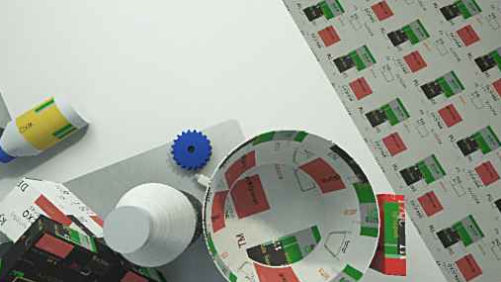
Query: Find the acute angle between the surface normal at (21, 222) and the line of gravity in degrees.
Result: ~0 deg
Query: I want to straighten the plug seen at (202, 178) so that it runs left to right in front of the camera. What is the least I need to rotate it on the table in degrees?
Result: ~28 deg
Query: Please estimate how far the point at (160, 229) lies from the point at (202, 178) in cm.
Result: ~18.0 centimetres
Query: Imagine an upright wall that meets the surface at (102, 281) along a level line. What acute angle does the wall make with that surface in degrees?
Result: ~47 deg
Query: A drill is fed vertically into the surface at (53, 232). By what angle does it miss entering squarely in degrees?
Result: ~89 deg
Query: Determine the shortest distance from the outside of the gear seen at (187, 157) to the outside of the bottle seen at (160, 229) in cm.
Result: ~3.0 centimetres
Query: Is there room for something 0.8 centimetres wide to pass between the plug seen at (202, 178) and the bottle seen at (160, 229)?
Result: yes
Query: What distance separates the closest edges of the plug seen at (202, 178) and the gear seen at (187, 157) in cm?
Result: ~0.4 centimetres
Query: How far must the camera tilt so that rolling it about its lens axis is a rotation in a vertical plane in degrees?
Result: ~77 deg
